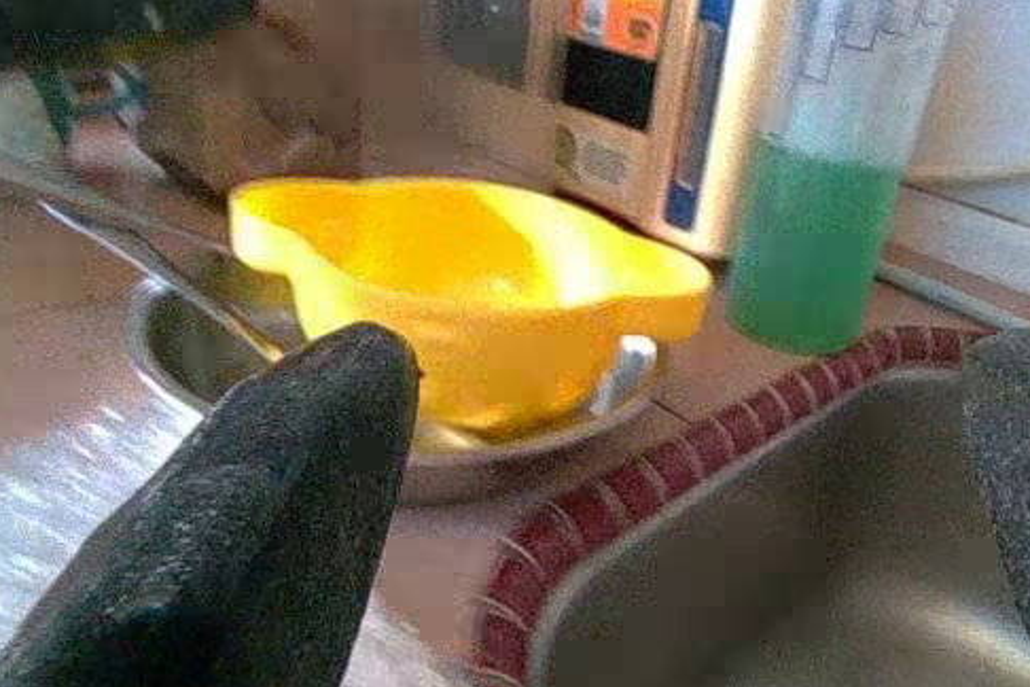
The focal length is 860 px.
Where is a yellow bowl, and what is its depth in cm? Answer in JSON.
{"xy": [511, 287], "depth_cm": 31.4}
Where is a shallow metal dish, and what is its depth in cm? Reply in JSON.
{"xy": [191, 361], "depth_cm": 24.9}
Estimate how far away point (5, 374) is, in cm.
26.0
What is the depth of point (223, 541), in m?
0.061
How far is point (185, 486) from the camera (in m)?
0.065
